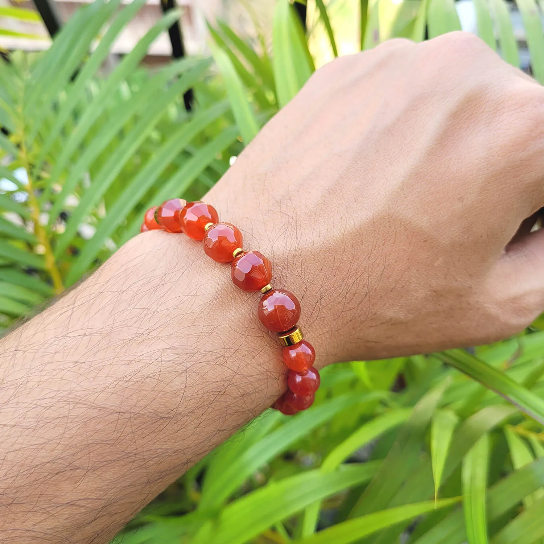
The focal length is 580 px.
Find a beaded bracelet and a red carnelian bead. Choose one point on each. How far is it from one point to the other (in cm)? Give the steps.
Beaded bracelet: pixel (248, 280), depth ≈ 14.5 cm
Red carnelian bead: pixel (279, 310), depth ≈ 14.2 cm
Offset across the image ≈ 1.1 cm
Depth offset = 14.5 - 14.2 = 0.3 cm
Distance = sqrt(offset across the image^2 + depth offset^2) = sqrt(1.1^2 + 0.3^2) = 1.1 cm
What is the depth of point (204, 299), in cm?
14.8
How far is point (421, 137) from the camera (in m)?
0.158
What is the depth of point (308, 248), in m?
0.155
